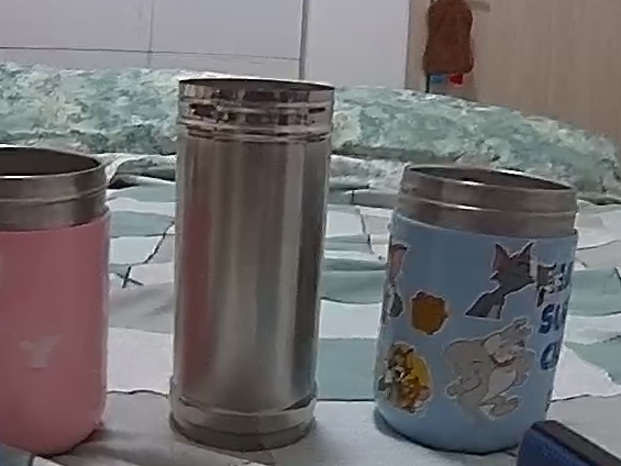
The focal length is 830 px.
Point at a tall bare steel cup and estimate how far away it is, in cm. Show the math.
Location: (250, 264)
Opposite edges: (175, 262), (321, 268)
Size in the image = sqrt((321 - 175)^2 + (268 - 262)^2) = 146 px
Physical size: about 6.0 cm
Distance = focal length * physical size / size in the image = 830 * 6.0 / 146 = 34.1 cm
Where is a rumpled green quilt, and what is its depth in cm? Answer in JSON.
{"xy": [44, 104], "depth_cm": 124.5}
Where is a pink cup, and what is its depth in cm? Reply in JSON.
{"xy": [6, 302], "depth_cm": 28.5}
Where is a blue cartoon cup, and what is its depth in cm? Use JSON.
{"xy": [478, 313], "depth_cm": 32.1}
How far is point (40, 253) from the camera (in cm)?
28.7
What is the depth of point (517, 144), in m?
1.219
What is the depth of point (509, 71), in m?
2.376
